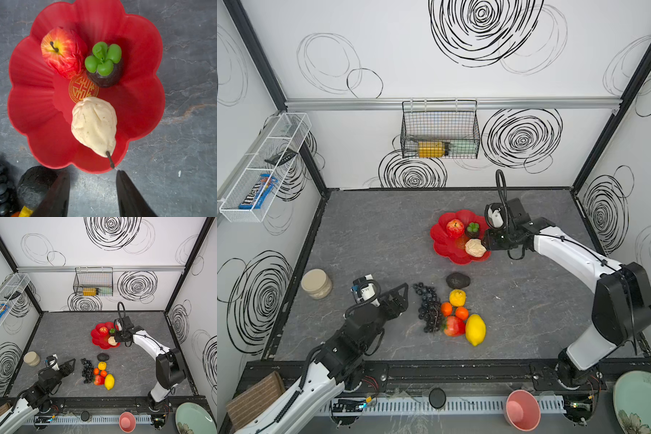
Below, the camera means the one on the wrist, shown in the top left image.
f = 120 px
To line the gripper up with the fruit bowl at pixel [27, 75], it needs to move 11.8 centimeters to the left.
You point straight at the red apple at pixel [62, 51] after moving 4.0 centimeters to the left and 7.6 centimeters up.
The fingertips would draw level with the red apple at pixel [62, 51] after a forward move of 12.5 centimeters.
The cream wrinkled fruit at pixel [94, 124] sits 6.1 centimeters from the gripper's fingertips.
Viewed through the wrist-mounted camera, the fruit bowl at pixel [27, 75] is displaced vertically from the gripper's boresight by 3.6 centimeters up.
Only counting the approach direction, the fruit bowl at pixel [27, 75] is forward of the fingertip plane by 16.8 centimeters.
